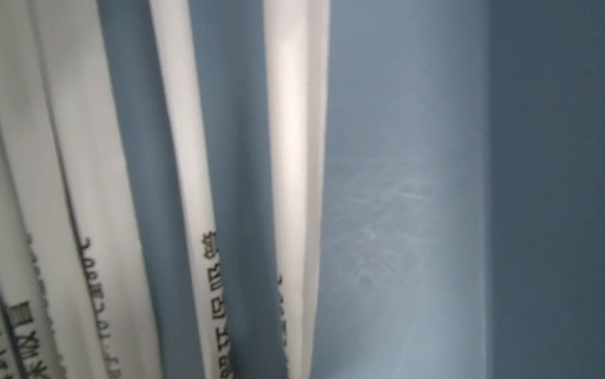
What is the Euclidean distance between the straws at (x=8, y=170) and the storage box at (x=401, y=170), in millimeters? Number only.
87
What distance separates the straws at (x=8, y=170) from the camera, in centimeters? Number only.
7.4
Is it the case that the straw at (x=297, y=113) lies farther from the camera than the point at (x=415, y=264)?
no
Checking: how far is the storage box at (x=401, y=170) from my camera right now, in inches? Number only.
3.7
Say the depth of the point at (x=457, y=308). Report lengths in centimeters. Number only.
10.4
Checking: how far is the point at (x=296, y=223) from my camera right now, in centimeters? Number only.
8.4
